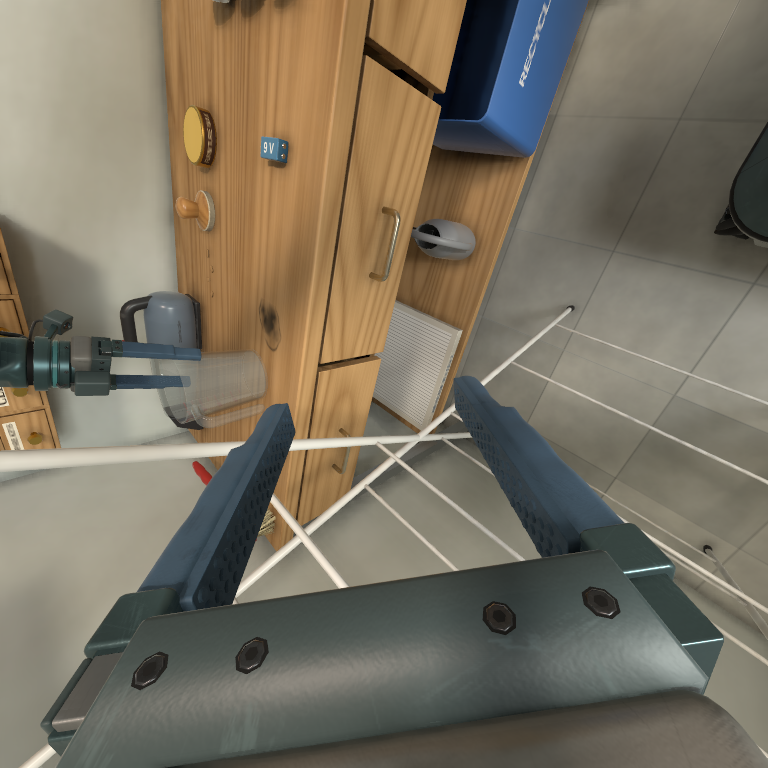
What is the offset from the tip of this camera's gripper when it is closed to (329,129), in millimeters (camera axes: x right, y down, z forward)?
(-60, -318, 240)

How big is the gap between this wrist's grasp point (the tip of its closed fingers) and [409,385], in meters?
1.077

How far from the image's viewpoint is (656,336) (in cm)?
92.2

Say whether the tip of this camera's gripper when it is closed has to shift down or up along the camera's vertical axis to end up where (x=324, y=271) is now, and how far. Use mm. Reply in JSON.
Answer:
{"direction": "up", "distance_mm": 176}

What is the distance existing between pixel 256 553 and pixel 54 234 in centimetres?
79.3

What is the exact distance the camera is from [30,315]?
70.6 cm

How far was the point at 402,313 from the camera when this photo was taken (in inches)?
47.07

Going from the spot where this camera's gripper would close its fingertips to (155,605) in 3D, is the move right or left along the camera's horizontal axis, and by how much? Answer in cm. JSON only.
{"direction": "left", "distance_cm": 4.1}

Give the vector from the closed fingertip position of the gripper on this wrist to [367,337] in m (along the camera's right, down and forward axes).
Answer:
(-0.026, -0.099, 0.470)

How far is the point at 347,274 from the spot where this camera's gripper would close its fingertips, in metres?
0.411

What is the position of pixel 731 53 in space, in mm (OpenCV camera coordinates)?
(762, -725, 739)

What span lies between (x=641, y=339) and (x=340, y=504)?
0.941 metres

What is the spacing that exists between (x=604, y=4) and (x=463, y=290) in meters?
0.772

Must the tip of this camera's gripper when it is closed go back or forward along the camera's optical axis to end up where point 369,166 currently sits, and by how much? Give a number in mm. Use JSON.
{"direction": "forward", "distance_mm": 302}

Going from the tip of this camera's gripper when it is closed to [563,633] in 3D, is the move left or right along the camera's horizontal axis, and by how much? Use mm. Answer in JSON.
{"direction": "right", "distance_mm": 30}

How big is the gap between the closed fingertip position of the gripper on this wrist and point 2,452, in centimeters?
24.7

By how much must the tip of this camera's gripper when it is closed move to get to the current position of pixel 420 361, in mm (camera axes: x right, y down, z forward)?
(134, -90, 1016)

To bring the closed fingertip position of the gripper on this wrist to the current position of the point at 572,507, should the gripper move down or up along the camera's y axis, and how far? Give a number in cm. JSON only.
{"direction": "down", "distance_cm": 1.8}

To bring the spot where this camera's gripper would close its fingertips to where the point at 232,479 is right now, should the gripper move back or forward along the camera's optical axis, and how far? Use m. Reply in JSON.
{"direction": "back", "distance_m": 0.059}

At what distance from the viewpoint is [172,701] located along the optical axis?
0.046 meters
